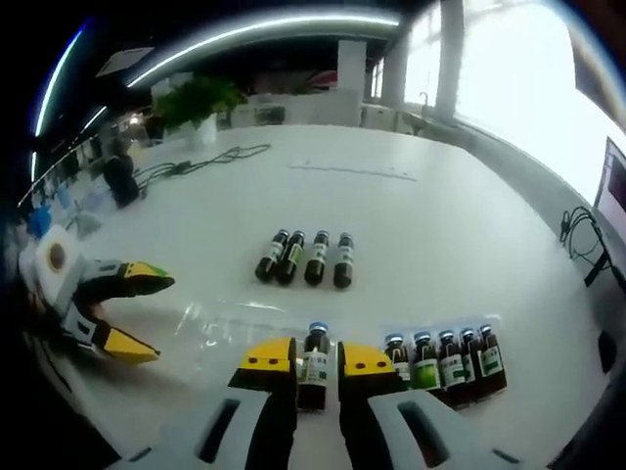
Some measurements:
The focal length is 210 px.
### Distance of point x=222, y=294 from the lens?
Estimated at 187 mm.

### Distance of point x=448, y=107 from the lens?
Estimated at 1535 mm.

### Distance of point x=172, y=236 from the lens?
Estimated at 254 mm.

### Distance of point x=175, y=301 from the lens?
Estimated at 173 mm.

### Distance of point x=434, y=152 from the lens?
Estimated at 658 mm.

